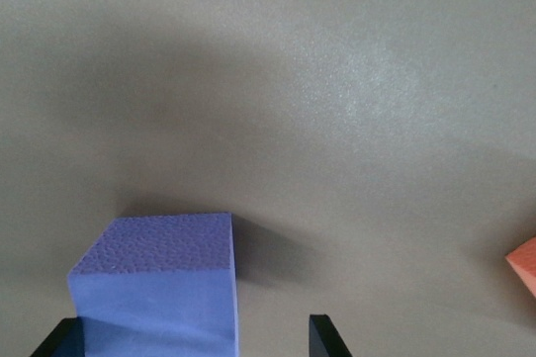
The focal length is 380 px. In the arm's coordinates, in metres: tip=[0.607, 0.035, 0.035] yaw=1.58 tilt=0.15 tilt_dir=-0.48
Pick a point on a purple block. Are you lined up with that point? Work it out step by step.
Purple block: pixel (152, 286)
Going straight down, the gripper lands at: (196, 322)
Offset right in the image ~ -0.013 m
Offset up in the image ~ 0.028 m
Image right, in the arm's axes = (cos(yaw), sin(yaw)) = (cos(1.58), sin(1.58)) = (-0.009, 1.000)
Image up, in the arm's axes = (-sin(yaw), cos(yaw)) = (-1.000, -0.009)
Move = offset right * image right + offset up * image up = -0.013 * (-0.009, 1.000) + 0.028 * (-1.000, -0.009) = (-0.028, -0.013) m
Target = tip + move = (0.607, 0.035) + (-0.028, -0.013) = (0.579, 0.022) m
Length of the move = sqrt((-0.028)**2 + (-0.013)**2) = 0.031 m
Lined up (within 0.02 m)? 0.031 >= 0.02, so no
